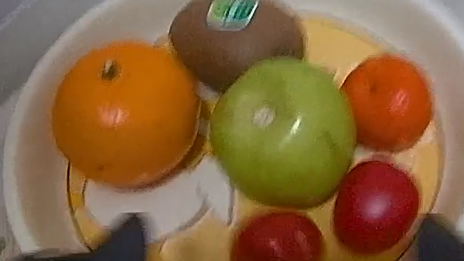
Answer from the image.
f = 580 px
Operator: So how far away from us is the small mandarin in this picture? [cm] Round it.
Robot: 21
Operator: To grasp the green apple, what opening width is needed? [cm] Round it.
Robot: 5
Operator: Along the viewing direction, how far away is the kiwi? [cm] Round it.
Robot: 24
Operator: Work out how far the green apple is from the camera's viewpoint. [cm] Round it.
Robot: 19
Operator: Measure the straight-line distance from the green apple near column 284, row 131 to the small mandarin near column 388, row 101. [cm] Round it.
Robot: 5
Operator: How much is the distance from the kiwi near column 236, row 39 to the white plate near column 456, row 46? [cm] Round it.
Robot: 9
